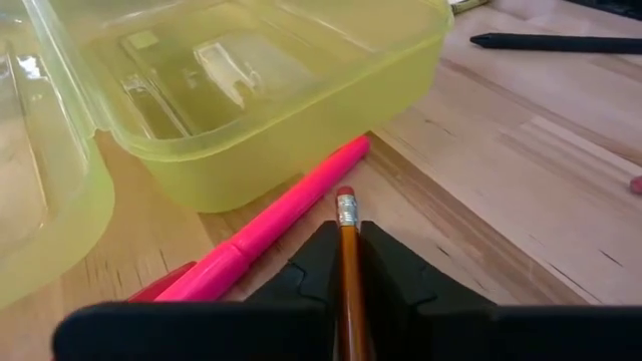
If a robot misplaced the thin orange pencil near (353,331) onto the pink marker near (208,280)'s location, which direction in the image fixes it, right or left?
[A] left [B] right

[B]

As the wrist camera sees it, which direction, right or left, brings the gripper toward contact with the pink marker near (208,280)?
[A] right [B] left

[B]

